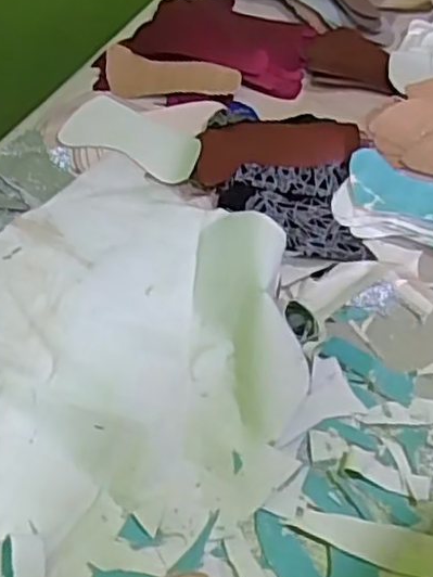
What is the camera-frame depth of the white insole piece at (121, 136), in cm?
84.5
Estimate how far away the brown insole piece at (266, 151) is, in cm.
84.4
